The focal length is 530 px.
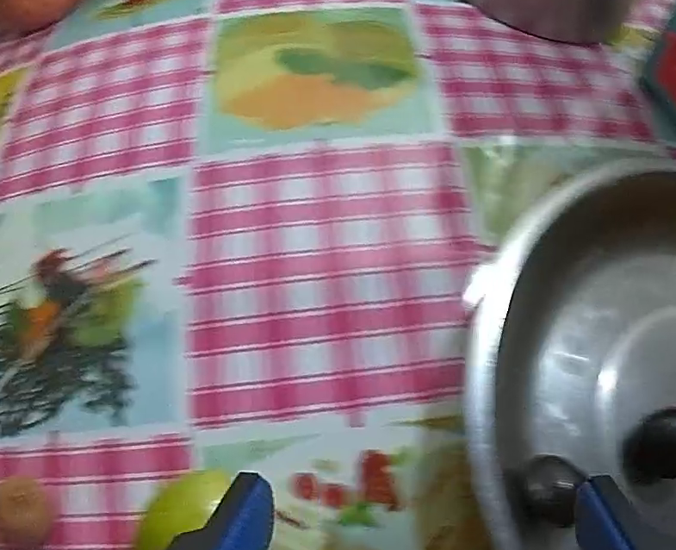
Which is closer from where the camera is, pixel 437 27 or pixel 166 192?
pixel 166 192

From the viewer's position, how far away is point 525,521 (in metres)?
0.148

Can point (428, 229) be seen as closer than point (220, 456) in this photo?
No

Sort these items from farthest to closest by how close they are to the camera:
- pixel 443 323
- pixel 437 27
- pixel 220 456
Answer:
pixel 437 27, pixel 443 323, pixel 220 456

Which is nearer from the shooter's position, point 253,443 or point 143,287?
point 253,443

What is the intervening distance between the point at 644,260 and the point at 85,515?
0.844 ft

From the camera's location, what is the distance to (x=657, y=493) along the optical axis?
0.164m

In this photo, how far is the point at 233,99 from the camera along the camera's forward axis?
0.257 meters

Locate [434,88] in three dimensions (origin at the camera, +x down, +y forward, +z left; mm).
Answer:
(-97, 259, -47)

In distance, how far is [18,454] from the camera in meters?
0.180

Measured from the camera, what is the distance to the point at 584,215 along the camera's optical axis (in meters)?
0.194

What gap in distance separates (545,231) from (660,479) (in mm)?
109

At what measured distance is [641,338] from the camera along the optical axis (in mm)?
195

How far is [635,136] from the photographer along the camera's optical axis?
24.7 cm

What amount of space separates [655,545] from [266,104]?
24.3 cm

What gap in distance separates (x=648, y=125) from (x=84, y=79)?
0.323 m

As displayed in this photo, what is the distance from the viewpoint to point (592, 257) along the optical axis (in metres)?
0.204

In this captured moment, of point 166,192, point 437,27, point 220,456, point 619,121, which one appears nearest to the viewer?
point 220,456

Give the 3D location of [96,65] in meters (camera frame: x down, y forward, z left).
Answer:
(-0.128, 0.278, 0.148)

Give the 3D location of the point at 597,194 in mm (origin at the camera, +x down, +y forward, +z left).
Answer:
(-35, 192, -102)

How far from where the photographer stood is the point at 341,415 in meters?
0.184

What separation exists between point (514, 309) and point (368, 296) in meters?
0.058

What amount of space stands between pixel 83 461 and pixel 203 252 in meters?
0.097
